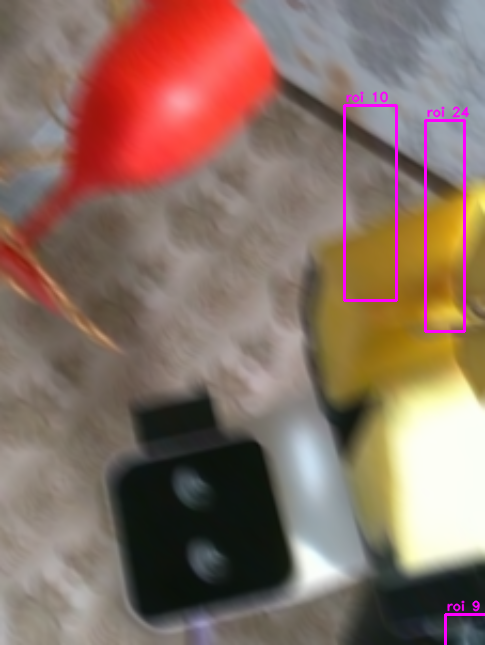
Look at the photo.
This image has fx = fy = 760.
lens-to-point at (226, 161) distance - 32.9 in
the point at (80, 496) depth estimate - 29.2 in
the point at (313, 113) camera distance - 33.3 in
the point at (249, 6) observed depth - 27.7 in
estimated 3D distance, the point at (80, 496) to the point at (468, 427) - 26.6 in
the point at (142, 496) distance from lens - 7.6 in
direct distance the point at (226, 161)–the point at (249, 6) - 7.0 in
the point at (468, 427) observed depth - 4.5 in
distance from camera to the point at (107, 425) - 29.9 in
